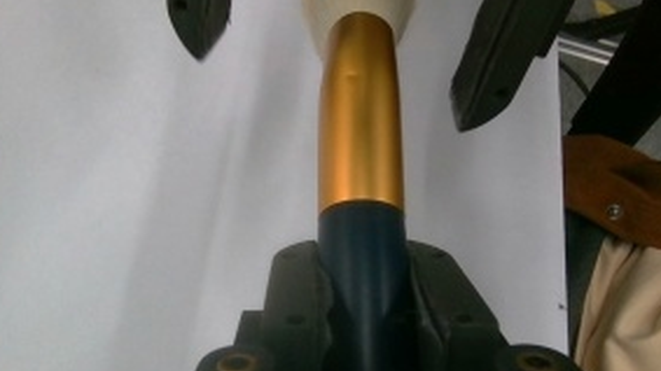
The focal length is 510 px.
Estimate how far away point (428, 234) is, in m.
0.181
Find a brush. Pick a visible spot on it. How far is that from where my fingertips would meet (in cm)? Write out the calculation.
Where the fingertips would meet: pixel (357, 280), depth ~ 11.2 cm
Brush: pixel (356, 1), depth ~ 10.3 cm
Ahead = object depth - fingertip depth = 10.3 - 11.2 = -0.9 cm
Right of the fingertips ~ -0.1 cm
Down from the fingertips ~ -5.8 cm
Straight-line distance = sqrt(ahead**2 + right**2 + down**2) = sqrt((-0.9)**2 + (-0.1)**2 + (-5.8)**2) = 5.9 cm
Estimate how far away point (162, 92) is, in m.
0.181
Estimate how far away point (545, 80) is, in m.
0.222
